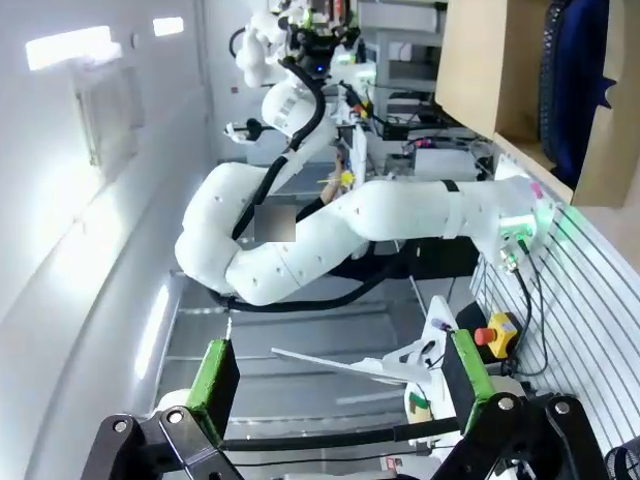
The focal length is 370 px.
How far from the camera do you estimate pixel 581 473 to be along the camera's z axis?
0.060 metres

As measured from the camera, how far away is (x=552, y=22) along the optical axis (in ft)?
0.823

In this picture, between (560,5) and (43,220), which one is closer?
(560,5)

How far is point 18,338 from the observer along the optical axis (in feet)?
5.138

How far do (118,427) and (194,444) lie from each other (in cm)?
2.4

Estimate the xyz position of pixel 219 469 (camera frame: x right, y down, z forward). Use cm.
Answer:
(-2.4, 5.5, 7.6)

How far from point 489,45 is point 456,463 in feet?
1.466

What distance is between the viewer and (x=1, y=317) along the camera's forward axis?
4.831 feet

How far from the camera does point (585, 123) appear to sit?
281 mm

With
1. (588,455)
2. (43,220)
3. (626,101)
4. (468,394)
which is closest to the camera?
(588,455)

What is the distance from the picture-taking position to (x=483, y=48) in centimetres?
38.6

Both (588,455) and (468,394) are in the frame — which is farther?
(468,394)

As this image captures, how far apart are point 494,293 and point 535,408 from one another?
0.727 meters

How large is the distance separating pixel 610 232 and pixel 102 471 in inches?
17.97

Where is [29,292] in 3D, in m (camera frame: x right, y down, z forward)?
(-1.716, 0.298, 1.731)

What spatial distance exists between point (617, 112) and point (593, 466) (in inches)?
12.12

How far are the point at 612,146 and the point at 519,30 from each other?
18.6 cm

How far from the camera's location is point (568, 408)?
0.081 metres

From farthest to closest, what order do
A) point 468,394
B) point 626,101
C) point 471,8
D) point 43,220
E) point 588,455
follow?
point 43,220, point 471,8, point 626,101, point 468,394, point 588,455

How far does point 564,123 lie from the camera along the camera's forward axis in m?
0.286

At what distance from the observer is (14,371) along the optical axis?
1.476 m

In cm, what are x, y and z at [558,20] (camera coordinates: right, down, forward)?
(21.3, -19.8, 24.5)
